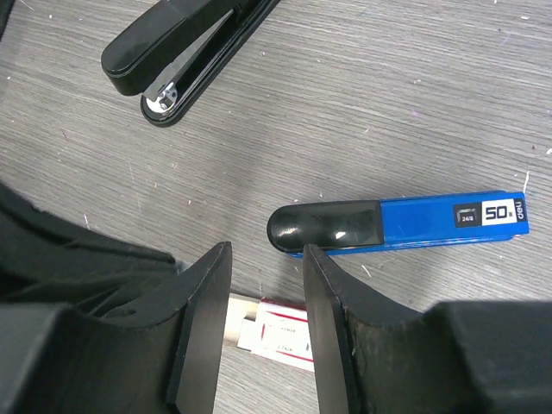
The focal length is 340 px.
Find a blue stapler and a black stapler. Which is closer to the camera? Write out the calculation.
Blue stapler: pixel (404, 226), depth ≈ 18.5 cm
Black stapler: pixel (181, 51), depth ≈ 23.6 cm
Compare the depths: 18.5 < 23.6
Closer: blue stapler
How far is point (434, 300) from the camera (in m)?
0.22
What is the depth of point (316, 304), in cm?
10.2
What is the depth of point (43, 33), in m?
0.33
